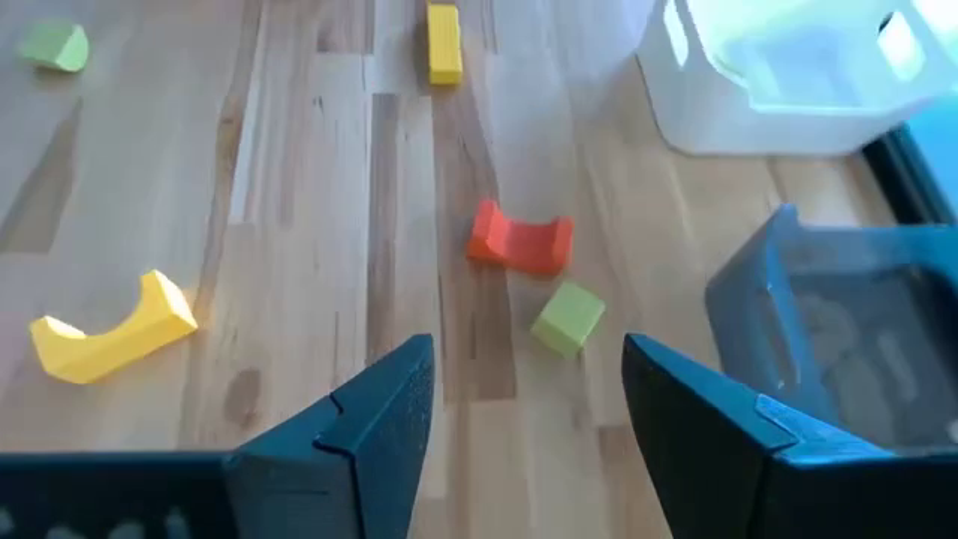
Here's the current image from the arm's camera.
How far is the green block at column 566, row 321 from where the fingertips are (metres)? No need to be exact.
0.17
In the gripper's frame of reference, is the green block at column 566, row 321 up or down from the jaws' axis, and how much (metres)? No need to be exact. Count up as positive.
-0.07
